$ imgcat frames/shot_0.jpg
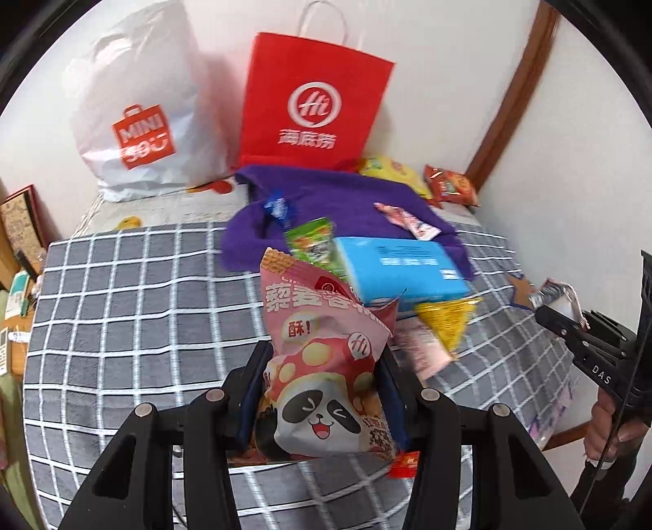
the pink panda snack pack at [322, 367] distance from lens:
84mm
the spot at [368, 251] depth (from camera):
258mm
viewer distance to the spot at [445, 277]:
269mm
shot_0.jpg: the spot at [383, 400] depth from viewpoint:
85mm
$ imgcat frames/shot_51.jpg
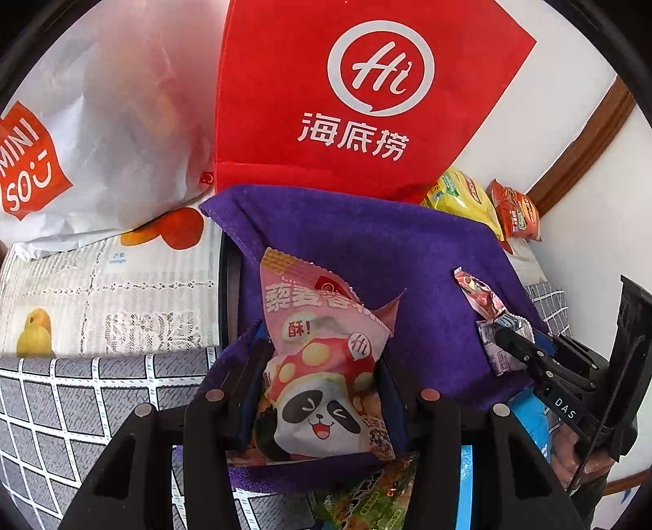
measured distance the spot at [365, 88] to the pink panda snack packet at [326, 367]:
185mm
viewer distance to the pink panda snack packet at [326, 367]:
86mm
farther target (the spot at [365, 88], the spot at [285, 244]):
the spot at [285, 244]
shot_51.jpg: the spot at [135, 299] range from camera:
149mm
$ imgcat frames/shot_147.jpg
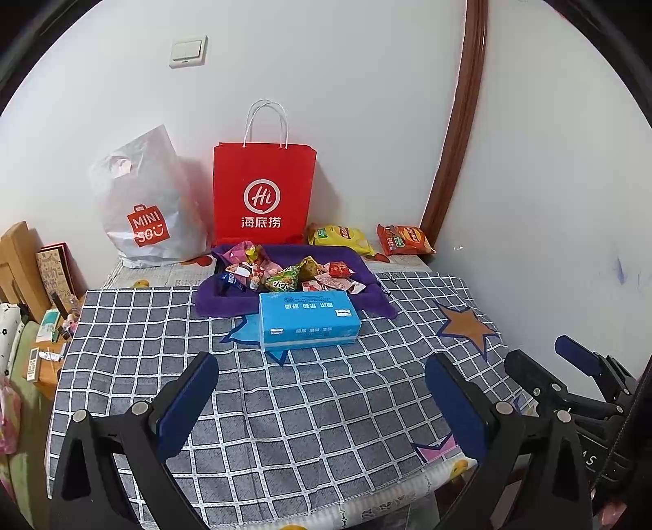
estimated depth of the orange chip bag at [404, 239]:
764mm
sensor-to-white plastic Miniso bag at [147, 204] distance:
418mm
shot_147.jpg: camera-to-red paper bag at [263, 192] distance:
537mm
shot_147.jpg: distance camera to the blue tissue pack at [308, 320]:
379mm
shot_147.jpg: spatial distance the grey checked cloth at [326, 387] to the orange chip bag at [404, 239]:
573mm
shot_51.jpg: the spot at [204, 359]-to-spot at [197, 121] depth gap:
29mm
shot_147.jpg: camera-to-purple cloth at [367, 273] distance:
561mm
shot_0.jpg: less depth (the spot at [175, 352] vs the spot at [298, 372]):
the spot at [298, 372]
